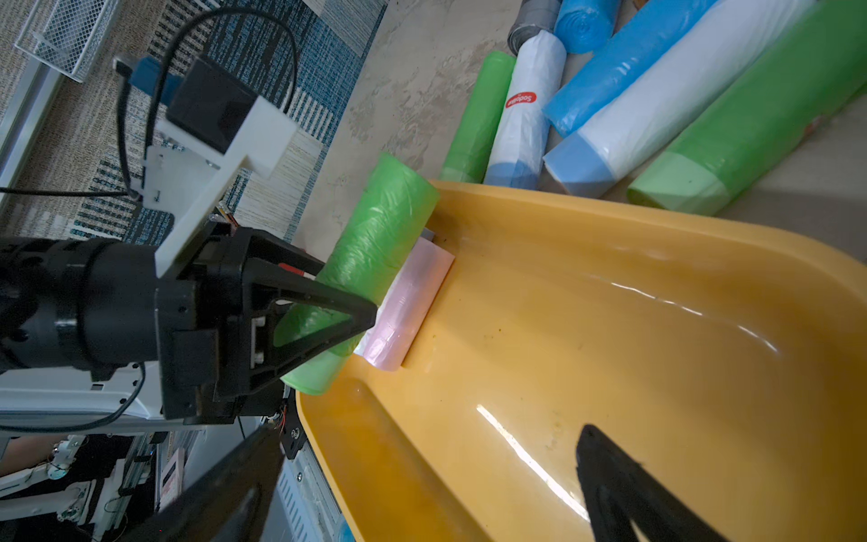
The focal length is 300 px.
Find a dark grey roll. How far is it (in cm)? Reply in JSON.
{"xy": [537, 23], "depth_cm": 28.6}
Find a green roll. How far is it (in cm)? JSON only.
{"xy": [733, 134], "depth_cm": 16.1}
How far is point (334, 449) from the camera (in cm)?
27.6
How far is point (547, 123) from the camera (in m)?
0.270
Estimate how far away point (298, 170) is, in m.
0.715
